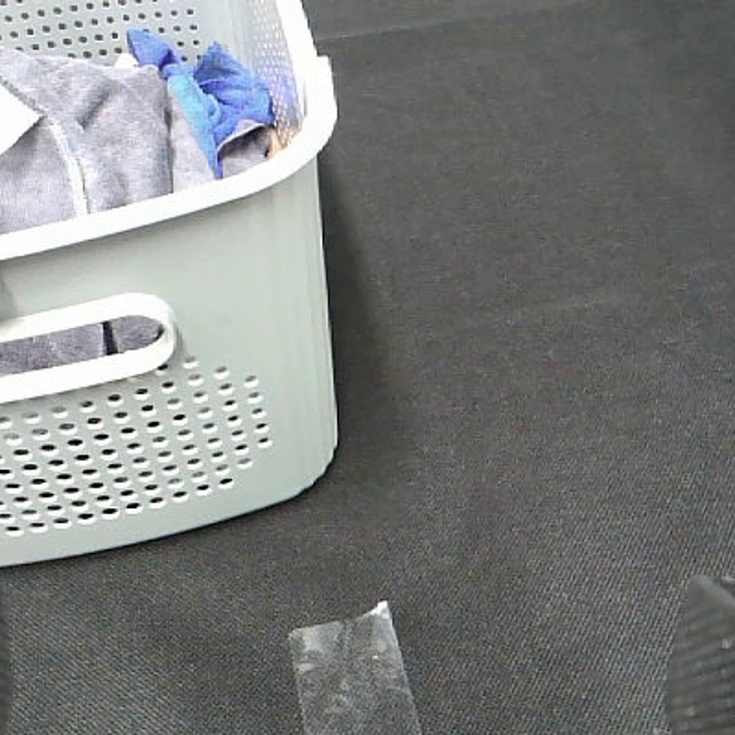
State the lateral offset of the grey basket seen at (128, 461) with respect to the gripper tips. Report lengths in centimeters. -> 8.4 cm left, more or less.
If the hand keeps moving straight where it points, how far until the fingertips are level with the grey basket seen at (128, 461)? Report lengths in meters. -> Roughly 0.233 m ahead of the tips.
